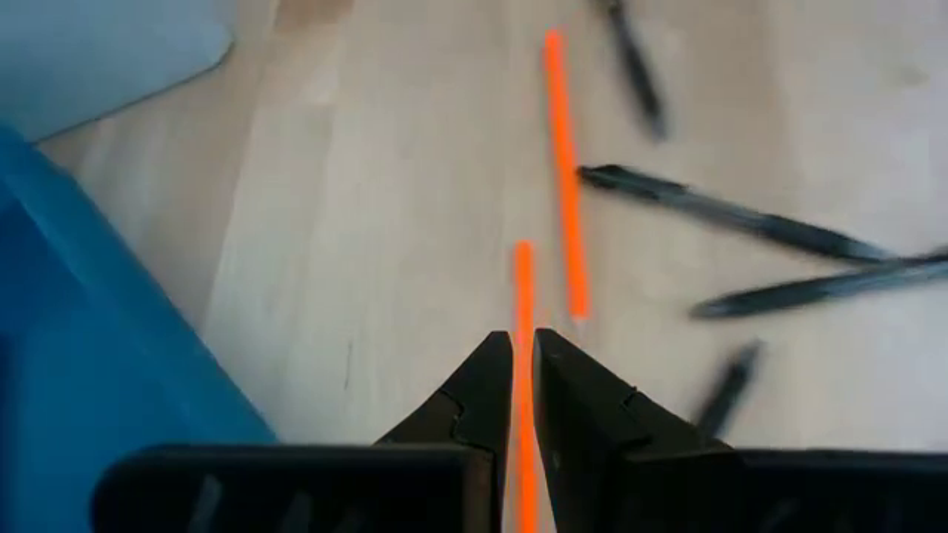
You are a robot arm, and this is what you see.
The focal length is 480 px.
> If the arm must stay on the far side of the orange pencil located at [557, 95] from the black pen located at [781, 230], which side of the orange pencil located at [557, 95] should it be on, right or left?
Left.
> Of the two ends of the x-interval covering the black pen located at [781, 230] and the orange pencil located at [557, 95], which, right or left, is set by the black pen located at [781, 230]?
Right.
